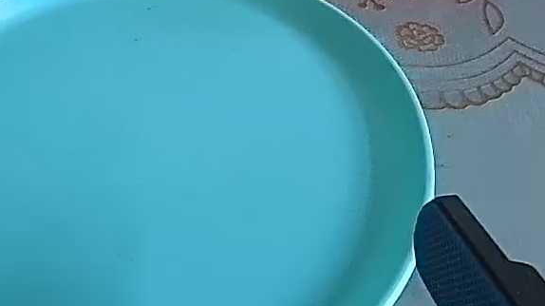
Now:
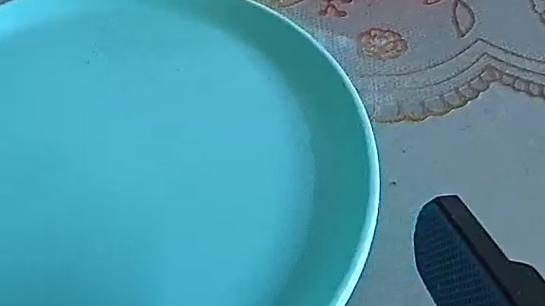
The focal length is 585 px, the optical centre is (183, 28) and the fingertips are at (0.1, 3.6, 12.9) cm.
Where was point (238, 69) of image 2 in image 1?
[289, 56]
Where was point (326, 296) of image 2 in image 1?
[387, 277]
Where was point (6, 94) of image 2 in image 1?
[48, 69]
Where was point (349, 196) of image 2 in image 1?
[405, 178]
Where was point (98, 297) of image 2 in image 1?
[145, 277]
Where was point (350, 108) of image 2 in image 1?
[402, 95]
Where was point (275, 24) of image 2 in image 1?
[327, 13]
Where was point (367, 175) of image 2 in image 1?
[422, 157]
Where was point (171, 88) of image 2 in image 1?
[222, 70]
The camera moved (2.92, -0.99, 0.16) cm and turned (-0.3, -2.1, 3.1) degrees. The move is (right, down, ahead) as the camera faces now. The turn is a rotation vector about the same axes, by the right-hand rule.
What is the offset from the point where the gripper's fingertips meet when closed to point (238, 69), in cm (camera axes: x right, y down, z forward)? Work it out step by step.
In image 1: (289, 56)
Lens distortion: small
With the camera's turn undone = (289, 56) rotated by (0.3, 2.1, -3.1) degrees = (313, 47)
Disparity in x = 313 − 238 = 75 px
Pixels from centre = 313 − 183 = 130 px
Depth = (focal length × move right − pixels from centre × move ahead) / disparity = (585 × 2.92 − 130 × 0.16) / 75 = (1708.2 − 20.8) / 75 = 1687.4 / 75 = 22.5 cm
Right of the camera = (x − centre x) × depth / focal length = (238 − 183) × 22.5 / 585 = 2.1 cm
Down from the camera = (y − centre y) × depth / focal length = (69 − 28) × 22.5 / 585 = 1.6 cm
Offset = (right, down, depth) − fingertips = (2.1, 1.6, 22.5) − (0.1, 3.6, 12.9) = (2.0, -2.0, 9.6) cm
Between the fingers? no
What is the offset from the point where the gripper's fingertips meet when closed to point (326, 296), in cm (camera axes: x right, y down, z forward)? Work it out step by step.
In image 1: (387, 277)
Lens distortion: too large to triangulate
Depth by eye ≈ 14.7 cm
Right of the camera ≈ 4.0 cm
Down from the camera ≈ 7.5 cm
Offset = (right, down, depth) − fingertips = (4.0, 7.5, 14.7) − (0.1, 3.6, 12.9) = (3.9, 3.9, 1.8) cm
Between the fingers? no
